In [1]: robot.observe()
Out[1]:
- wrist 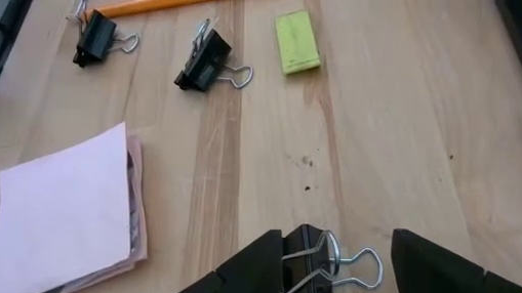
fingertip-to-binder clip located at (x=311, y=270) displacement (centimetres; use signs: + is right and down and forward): (-0.8, +2.1, +1.5)
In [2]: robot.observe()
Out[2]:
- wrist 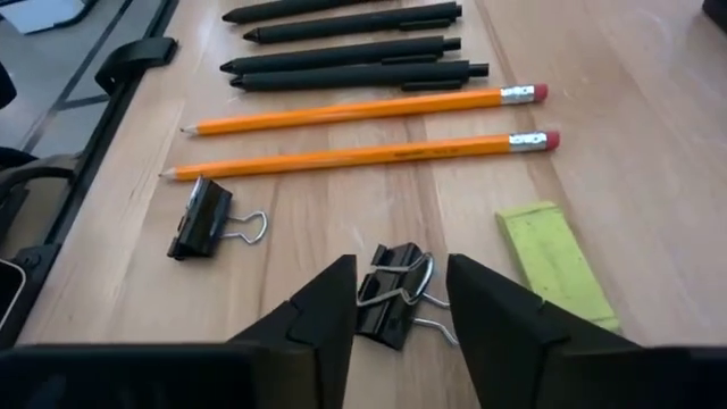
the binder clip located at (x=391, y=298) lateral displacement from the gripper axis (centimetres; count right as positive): -0.2
